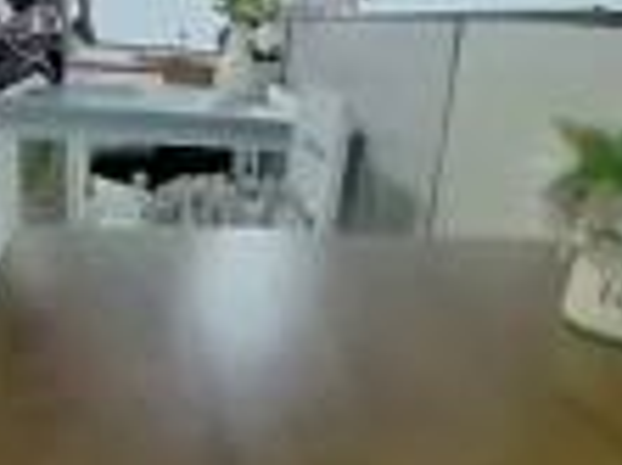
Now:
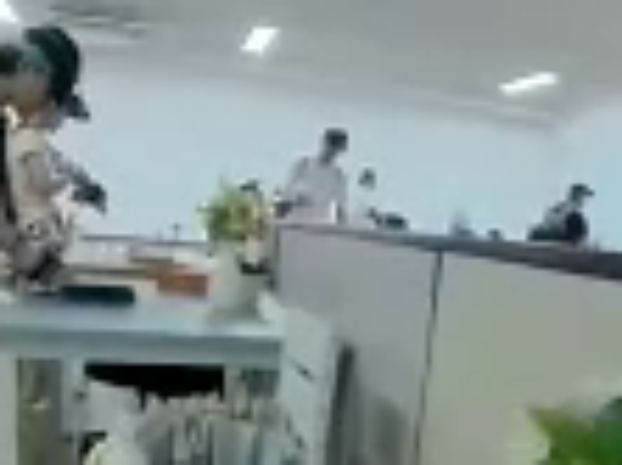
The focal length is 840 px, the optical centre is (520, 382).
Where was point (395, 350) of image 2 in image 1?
[407, 134]
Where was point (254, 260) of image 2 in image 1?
[266, 47]
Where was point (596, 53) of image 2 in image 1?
out of view
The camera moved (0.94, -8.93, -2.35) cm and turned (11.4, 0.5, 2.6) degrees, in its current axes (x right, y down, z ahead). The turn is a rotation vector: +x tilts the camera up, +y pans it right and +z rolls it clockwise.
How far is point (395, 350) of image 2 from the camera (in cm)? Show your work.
Same point in image 1: (407, 134)
Lens distortion: too large to triangulate
Estimated depth ≈ 165.2 cm
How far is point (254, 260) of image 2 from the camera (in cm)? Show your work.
Same point in image 1: (266, 47)
Lens distortion: too large to triangulate
Estimated depth ≈ 219.6 cm
